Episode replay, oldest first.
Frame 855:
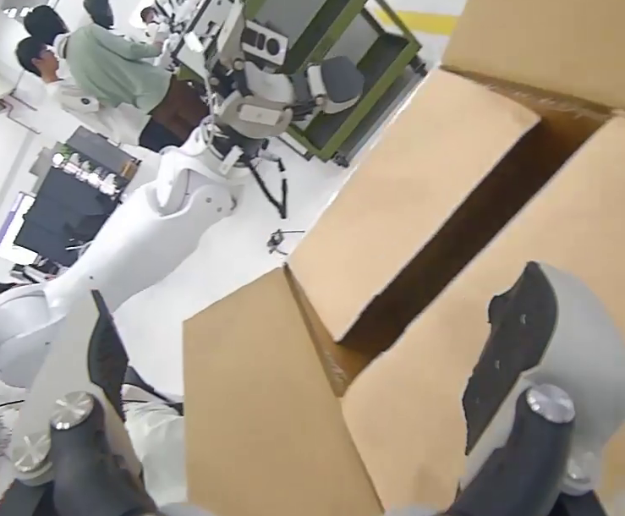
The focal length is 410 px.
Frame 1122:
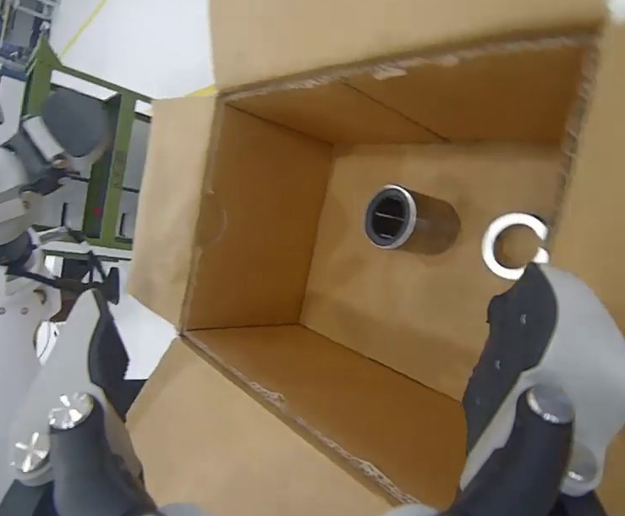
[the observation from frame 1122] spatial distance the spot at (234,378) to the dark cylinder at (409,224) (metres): 0.19
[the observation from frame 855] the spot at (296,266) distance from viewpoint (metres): 0.41
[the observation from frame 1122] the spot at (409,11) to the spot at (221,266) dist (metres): 0.28
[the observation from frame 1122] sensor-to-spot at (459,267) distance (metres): 0.35
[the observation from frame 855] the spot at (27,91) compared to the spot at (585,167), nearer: spot at (585,167)
